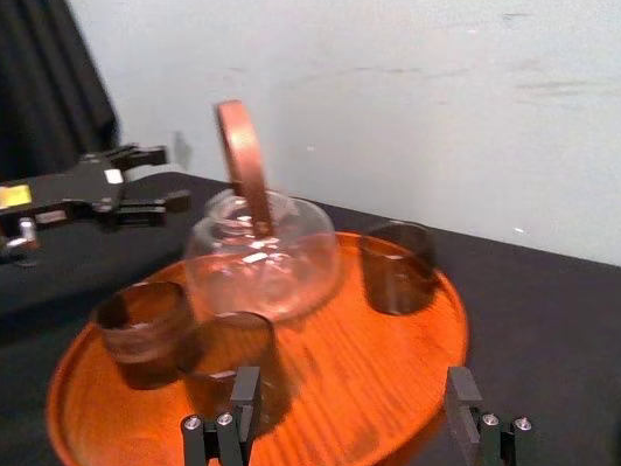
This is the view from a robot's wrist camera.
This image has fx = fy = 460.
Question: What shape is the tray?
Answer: Round

Question: Are the camera and the tray near (347, 354) more than 160 millimeters apart? (Y/N)
Answer: Y

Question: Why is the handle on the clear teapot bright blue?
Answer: The teapot's handle isn't blue; it's a reddish-brown, coppery color.

Question: what depth is the spot at pixel (99, 355) at
(in mm)
Answer: Somewhere near 402 millimeters.

Question: Please tell me whether the spot at pixel (72, 109) or the spot at pixel (495, 43) is farther from the camera.
Answer: The spot at pixel (72, 109) sits farther back.

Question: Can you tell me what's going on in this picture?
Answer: A clear teapot with an arched handle and three dark see-through cups sit on an orange tray on a black-covered surface, with a black robotic gripper at the left and another gripper's fingers at the bottom edge.

Question: how far is it the tray near (347, 354) to the spot at pixel (420, 174)
(in mm)
Answer: roughly 264 millimeters

